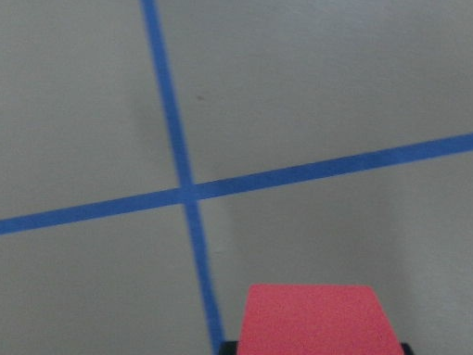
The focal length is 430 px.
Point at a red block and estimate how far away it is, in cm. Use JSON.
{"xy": [291, 320], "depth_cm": 14.4}
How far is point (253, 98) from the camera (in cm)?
26.5
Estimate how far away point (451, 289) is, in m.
0.248
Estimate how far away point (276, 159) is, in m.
0.263
